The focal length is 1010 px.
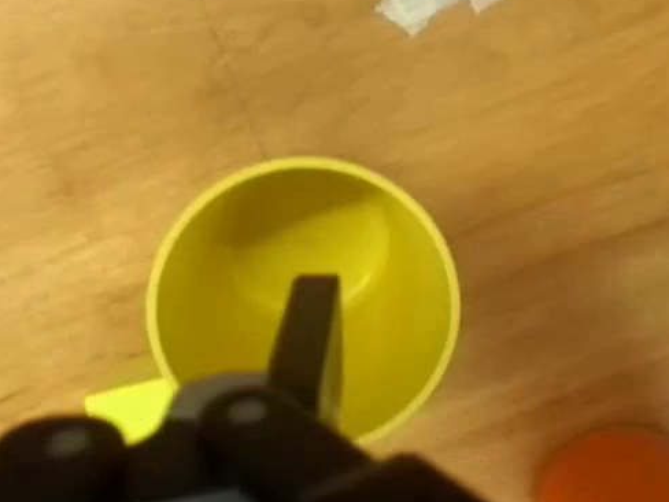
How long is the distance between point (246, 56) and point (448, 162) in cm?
7.4

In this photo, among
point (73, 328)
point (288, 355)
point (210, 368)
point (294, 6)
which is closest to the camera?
point (288, 355)

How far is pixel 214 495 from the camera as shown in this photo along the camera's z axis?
0.376 ft

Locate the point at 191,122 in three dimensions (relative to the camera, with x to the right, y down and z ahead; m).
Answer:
(-0.045, -0.041, 0.325)

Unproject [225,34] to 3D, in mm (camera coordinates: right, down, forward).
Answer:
(-34, -69, 319)

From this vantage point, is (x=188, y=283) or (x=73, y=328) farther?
(x=73, y=328)

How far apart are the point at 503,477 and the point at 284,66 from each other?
0.531ft

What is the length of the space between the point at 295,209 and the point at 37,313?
0.090m

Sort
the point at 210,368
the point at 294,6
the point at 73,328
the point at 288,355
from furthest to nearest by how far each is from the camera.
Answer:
the point at 73,328
the point at 294,6
the point at 210,368
the point at 288,355

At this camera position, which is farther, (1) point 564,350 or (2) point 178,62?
(1) point 564,350

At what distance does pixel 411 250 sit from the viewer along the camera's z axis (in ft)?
0.959

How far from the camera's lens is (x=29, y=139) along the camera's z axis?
1.066 feet

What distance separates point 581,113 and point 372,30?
0.075 m

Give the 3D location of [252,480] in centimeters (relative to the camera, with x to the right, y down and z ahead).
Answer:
(-0.8, 2.4, 10.7)

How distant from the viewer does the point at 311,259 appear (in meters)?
0.334

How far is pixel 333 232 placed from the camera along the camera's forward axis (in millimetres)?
332

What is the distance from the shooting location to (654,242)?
33.7 cm

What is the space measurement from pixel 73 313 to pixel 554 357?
16.2 centimetres

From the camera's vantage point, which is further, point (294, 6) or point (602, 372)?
point (602, 372)

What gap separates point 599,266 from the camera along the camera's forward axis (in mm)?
339

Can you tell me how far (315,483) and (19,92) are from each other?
0.252m

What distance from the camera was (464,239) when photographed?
0.335 meters

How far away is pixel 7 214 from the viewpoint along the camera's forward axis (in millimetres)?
330
